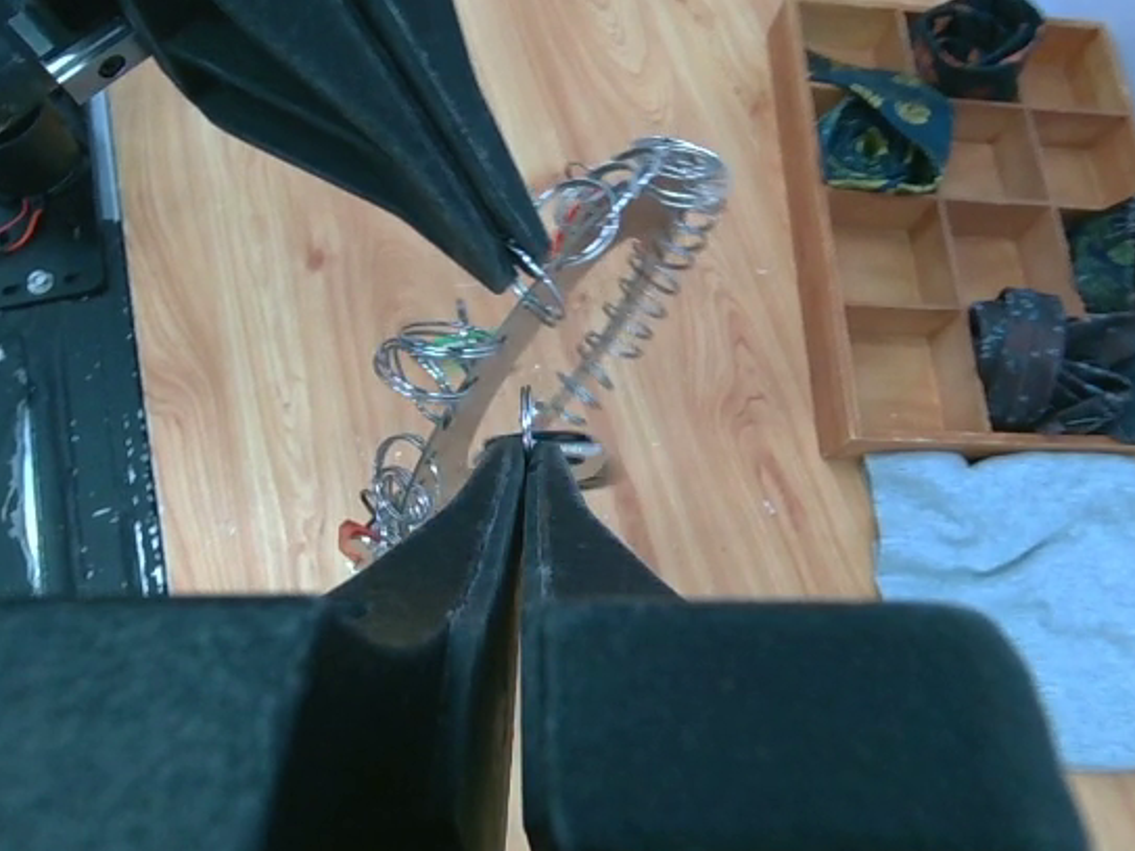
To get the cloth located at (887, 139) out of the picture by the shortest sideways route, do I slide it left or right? Right
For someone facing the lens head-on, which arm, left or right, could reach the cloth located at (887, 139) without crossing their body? Left
